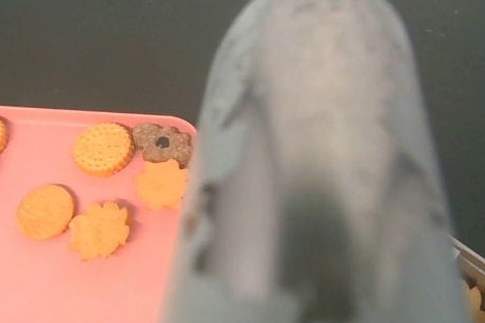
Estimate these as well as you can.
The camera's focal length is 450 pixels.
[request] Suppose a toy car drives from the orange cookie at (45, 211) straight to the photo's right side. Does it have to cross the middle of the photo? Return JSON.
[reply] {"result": "yes"}
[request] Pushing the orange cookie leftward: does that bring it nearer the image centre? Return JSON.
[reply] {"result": "no"}
